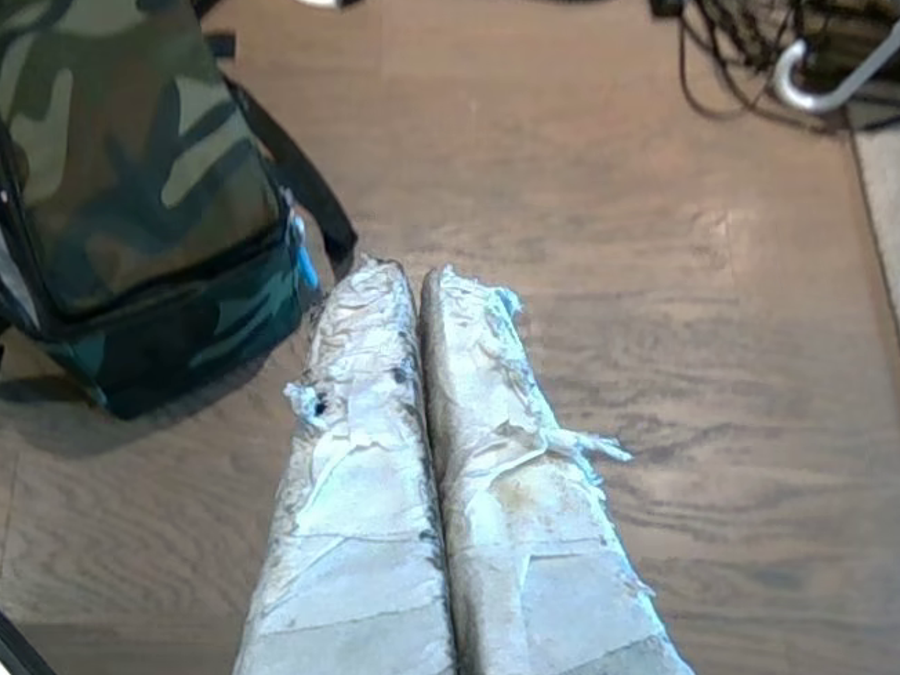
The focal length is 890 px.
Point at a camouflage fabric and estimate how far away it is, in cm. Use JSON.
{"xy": [141, 175], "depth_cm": 63.7}
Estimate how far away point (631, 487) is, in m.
0.730
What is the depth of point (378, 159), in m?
0.846
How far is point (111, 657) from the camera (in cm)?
68.1
